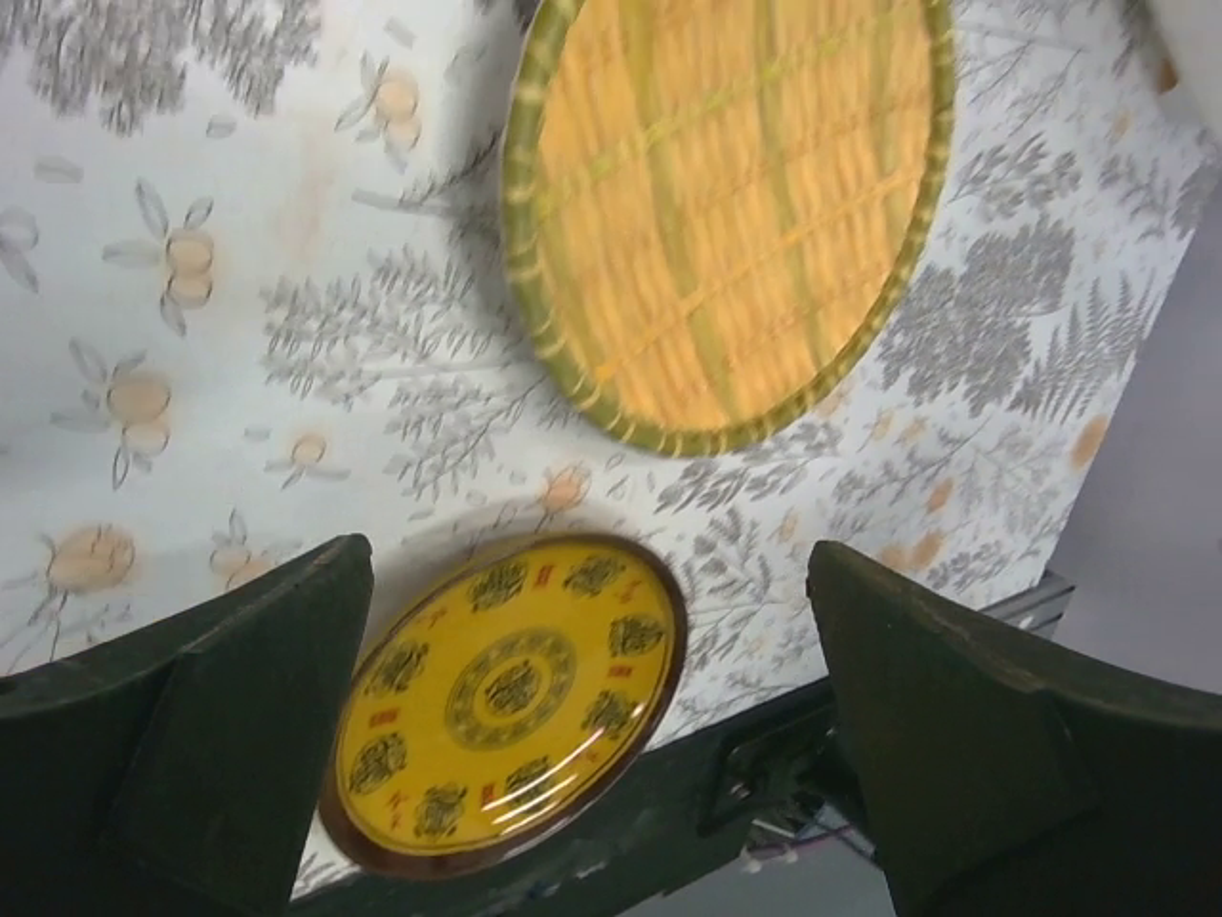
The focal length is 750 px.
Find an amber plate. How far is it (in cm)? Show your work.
Pixel: (520, 686)
Opposite edges: (331, 834), (670, 575)
Size in the image = √((670 - 331)² + (834 - 575)²) = 427 px
Real size ≈ 14.7 cm
Distance from the camera = focal length × real size / size in the image = 750 × 14.7 / 427 = 25.8 cm
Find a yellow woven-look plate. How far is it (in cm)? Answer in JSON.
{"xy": [728, 163], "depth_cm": 23.2}
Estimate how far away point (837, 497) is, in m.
0.363
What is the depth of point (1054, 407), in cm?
46.0
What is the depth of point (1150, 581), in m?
0.563
